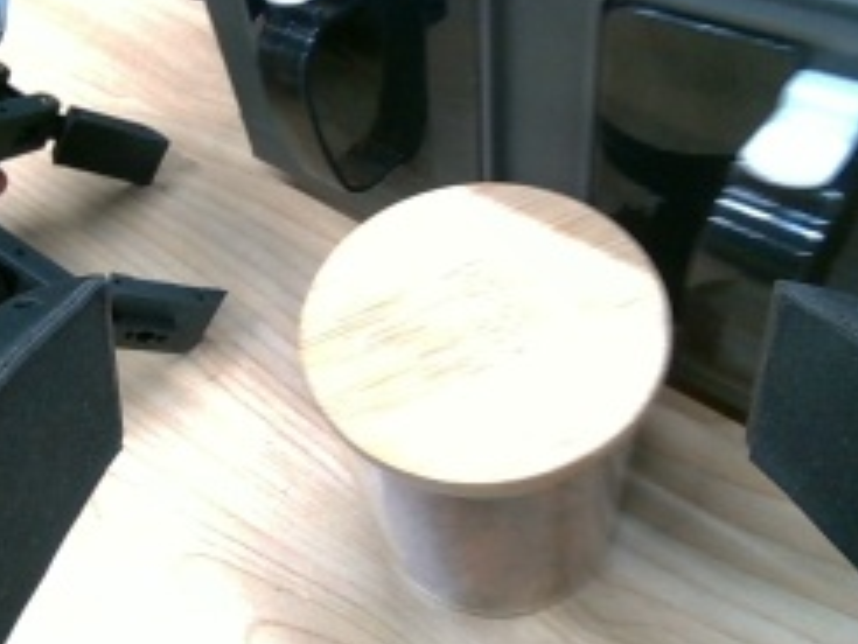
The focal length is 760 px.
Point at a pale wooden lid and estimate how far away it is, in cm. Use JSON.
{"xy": [488, 323], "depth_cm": 14.0}
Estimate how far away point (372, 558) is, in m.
0.202
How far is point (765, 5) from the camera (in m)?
0.120
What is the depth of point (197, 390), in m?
0.246
